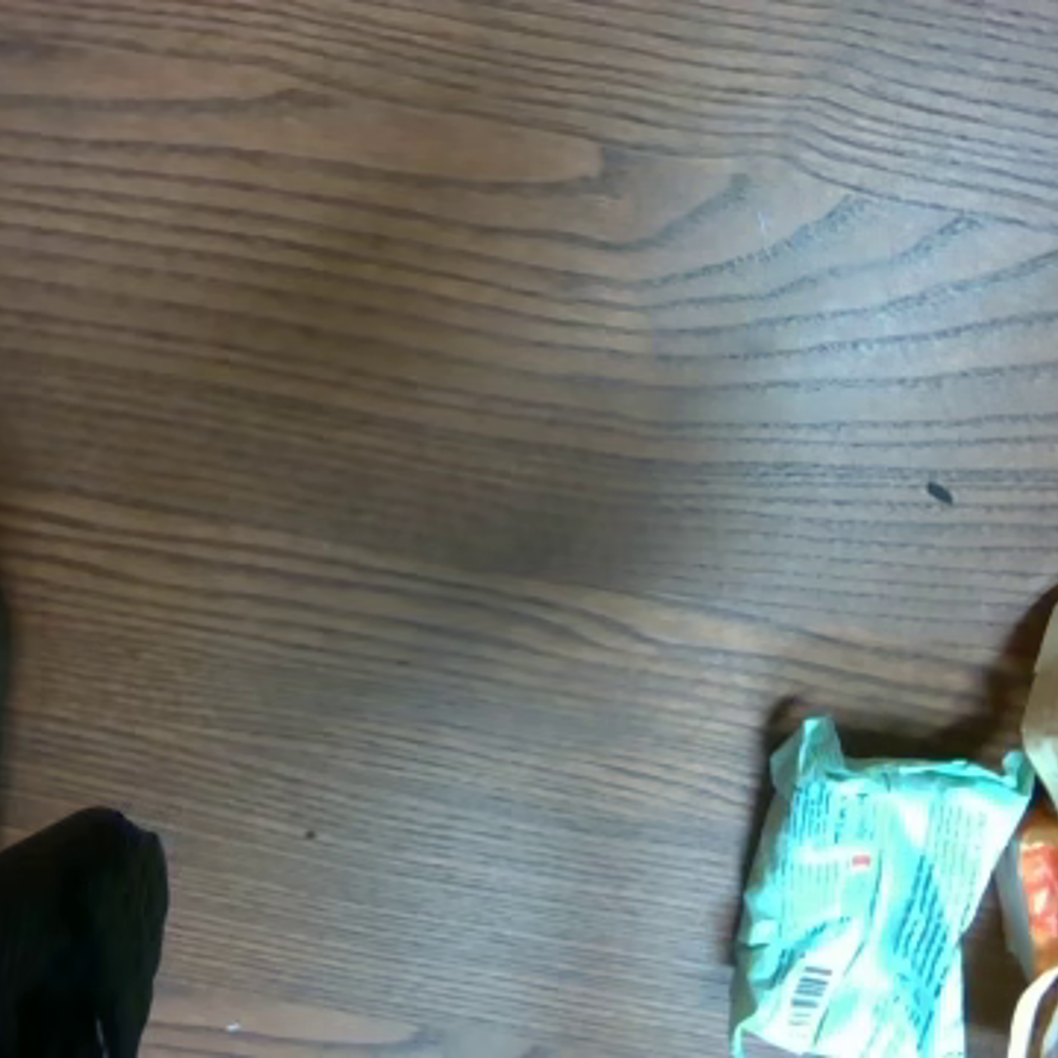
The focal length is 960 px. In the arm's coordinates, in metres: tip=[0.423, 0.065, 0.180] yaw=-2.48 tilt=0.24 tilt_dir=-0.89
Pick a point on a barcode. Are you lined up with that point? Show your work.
Barcode: at (812, 988)
Going straight down, the gripper lands at: (609, 513)
Offset right in the image ≈ 0.062 m
Offset up in the image ≈ -0.141 m
Image right, in the arm's axes = (cos(yaw), sin(yaw)) = (cos(-2.48), sin(-2.48)) = (-0.789, -0.614)
Image up, in the arm's axes = (-sin(yaw), cos(yaw)) = (0.614, -0.789)
Move = offset right * image right + offset up * image up = 0.062 * (-0.789, -0.614) + (-0.141) * (0.614, -0.789) = (-0.135, 0.073) m
New position = tip + move = (0.423, 0.065) + (-0.135, 0.073) = (0.288, 0.138) m
Distance to move = sqrt((-0.135)^2 + 0.073^2) = 0.153 m
Lined up (within 0.02 m)? 0.153 >= 0.02, so no
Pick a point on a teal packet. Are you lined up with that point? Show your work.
Teal packet: at (889, 833)
Going straight down, the gripper lands at: (609, 513)
Offset right in the image ≈ 0.079 m
Offset up in the image ≈ -0.084 m
Image right, in the arm's axes = (cos(yaw), sin(yaw)) = (cos(-2.48), sin(-2.48)) = (-0.789, -0.614)
Image up, in the arm's axes = (-sin(yaw), cos(yaw)) = (0.614, -0.789)
Move = offset right * image right + offset up * image up = 0.079 * (-0.789, -0.614) + (-0.084) * (0.614, -0.789) = (-0.114, 0.018) m
New position = tip + move = (0.423, 0.065) + (-0.114, 0.018) = (0.309, 0.083) m
Distance to move = sqrt((-0.114)^2 + 0.018^2) = 0.115 m
Lined up (within 0.02 m)? 0.115 >= 0.02, so no
